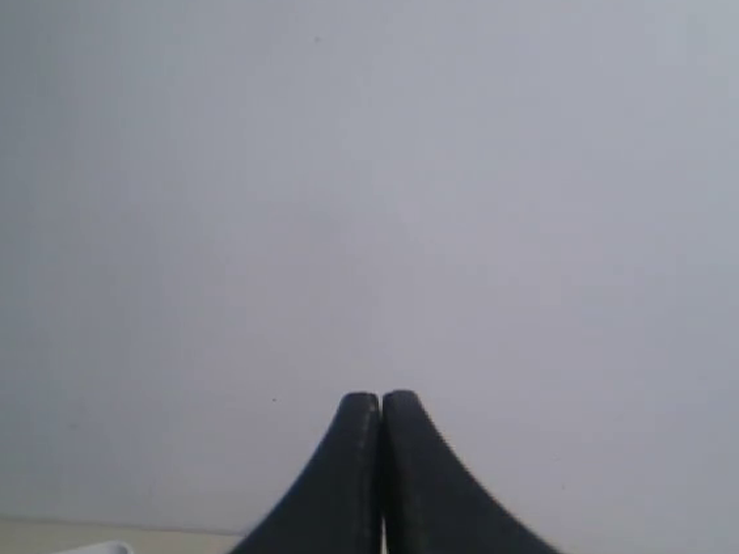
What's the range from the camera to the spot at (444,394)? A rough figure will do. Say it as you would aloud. Sixty-five centimetres
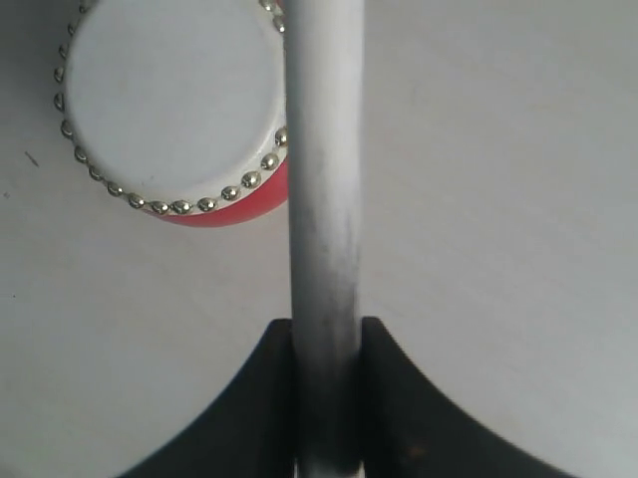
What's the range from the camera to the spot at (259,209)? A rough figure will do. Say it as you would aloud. Twenty-seven centimetres
